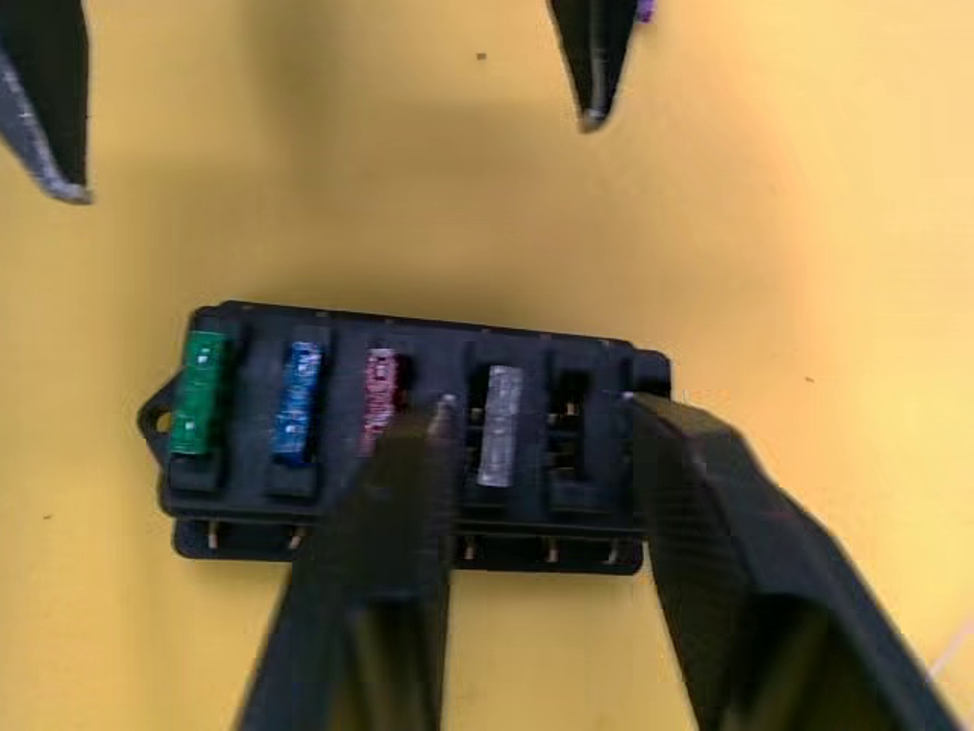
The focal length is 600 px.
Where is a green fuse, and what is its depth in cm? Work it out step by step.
Pixel: (201, 379)
Opposite edges: (189, 454), (210, 332)
Span in the image = √((210 − 189)² + (454 − 332)²) = 124 px
Actual span ≈ 2.1 cm
Depth = focal length × actual span / span in the image = 600 × 2.1 / 124 = 10.2 cm
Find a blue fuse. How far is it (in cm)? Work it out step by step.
Pixel: (292, 425)
Opposite edges: (288, 461), (306, 342)
Span in the image = √((306 − 288)² + (461 − 342)²) = 120 px
Actual span ≈ 2.1 cm
Depth = focal length × actual span / span in the image = 600 × 2.1 / 120 = 10.5 cm
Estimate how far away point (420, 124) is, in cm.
14.7
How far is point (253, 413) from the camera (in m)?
0.106
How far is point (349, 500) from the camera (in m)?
0.067
